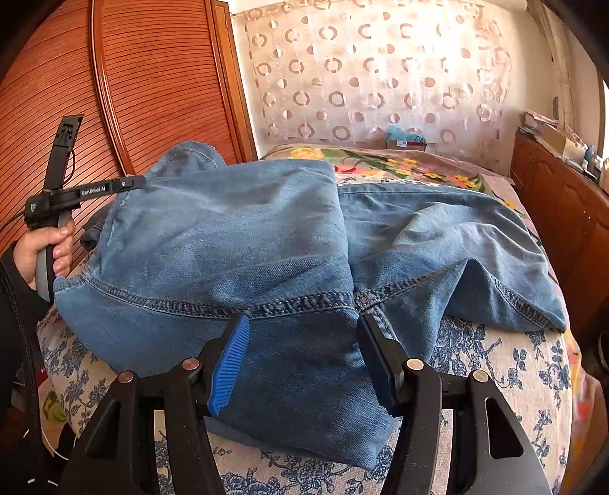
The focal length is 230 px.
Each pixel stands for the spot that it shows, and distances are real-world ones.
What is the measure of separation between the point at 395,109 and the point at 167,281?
6.369ft

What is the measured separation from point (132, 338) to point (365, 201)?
0.284 metres

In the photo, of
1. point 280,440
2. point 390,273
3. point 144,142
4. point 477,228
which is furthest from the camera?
point 144,142

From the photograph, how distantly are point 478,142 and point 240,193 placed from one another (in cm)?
193.9

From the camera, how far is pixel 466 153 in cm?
137.7

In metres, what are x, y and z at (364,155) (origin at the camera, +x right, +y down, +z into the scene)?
(0.327, -0.559, 1.135)

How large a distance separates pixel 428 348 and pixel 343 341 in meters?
0.057

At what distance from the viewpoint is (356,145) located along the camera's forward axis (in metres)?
1.779

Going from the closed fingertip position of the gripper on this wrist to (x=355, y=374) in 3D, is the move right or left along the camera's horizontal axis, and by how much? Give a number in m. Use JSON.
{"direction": "right", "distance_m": 0.026}

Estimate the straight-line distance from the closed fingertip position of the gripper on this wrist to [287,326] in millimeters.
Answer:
11

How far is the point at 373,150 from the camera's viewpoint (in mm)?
1174

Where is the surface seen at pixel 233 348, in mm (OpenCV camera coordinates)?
(-29, 36, 91)

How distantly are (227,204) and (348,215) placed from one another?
13.8 centimetres

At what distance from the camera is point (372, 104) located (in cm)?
149.4

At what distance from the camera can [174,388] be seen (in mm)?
60

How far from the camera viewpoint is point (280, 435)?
100 millimetres

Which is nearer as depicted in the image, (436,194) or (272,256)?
(272,256)

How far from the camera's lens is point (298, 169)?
275 millimetres

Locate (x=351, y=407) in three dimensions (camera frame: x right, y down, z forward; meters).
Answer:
(0.024, 0.071, 0.098)

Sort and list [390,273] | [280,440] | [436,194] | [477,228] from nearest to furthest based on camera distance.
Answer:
[280,440], [390,273], [477,228], [436,194]

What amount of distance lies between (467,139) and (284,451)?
204.3cm

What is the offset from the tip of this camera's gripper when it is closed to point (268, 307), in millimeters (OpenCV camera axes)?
(-22, -8, 12)

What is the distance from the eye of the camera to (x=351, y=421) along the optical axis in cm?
9.3

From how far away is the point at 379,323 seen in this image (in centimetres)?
13.9

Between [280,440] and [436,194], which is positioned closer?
[280,440]

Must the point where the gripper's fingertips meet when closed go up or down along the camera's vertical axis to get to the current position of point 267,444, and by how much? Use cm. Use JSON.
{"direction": "down", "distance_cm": 6.8}

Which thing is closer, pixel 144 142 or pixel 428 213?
pixel 428 213
